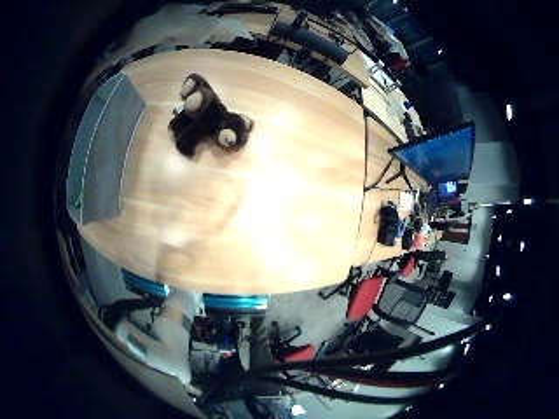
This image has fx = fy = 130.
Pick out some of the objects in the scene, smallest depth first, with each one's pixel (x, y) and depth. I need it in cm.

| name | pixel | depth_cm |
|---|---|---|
| black bag | [388, 217] | 52.7 |
| black bag | [407, 234] | 66.6 |
| red chair | [364, 297] | 86.6 |

